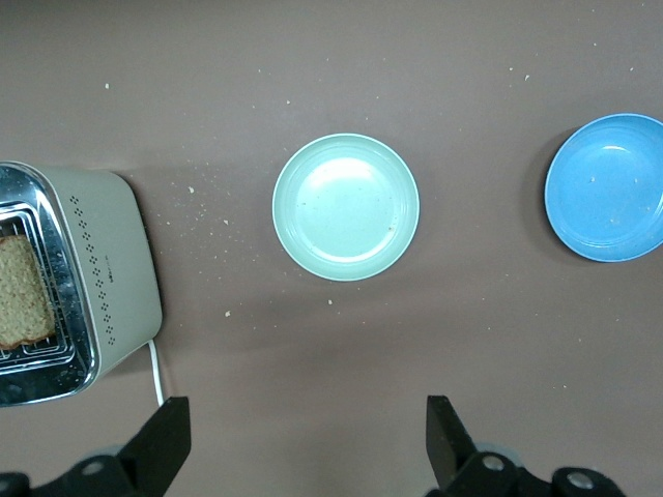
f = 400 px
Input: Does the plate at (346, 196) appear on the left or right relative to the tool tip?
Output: right
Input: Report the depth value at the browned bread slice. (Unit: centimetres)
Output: 40.4
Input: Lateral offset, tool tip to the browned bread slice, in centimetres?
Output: left by 30.3
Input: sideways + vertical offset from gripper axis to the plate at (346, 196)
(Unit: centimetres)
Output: right by 2.6 / up by 10.5
